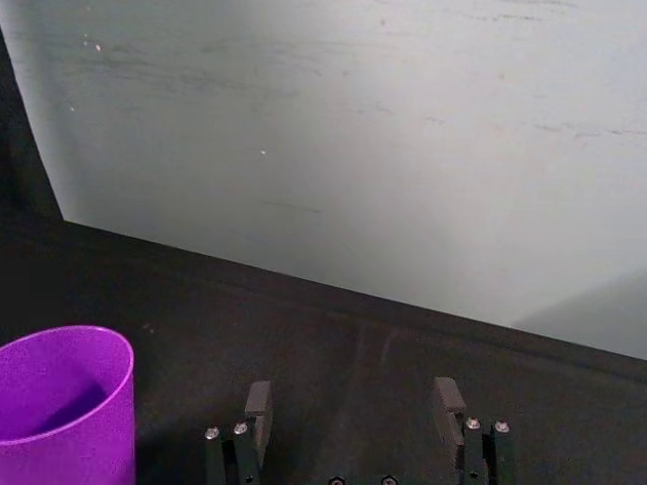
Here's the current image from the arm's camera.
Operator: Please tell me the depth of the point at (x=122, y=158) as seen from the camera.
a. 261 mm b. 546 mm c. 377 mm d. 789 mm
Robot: d
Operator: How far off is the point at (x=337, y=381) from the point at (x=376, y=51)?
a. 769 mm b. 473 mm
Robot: b
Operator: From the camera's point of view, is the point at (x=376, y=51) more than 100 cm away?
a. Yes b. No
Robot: b
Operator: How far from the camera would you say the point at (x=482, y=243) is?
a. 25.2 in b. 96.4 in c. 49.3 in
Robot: a
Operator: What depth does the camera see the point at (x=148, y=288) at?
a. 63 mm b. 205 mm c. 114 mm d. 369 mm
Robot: d
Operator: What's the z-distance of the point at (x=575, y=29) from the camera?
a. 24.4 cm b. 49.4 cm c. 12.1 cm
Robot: b
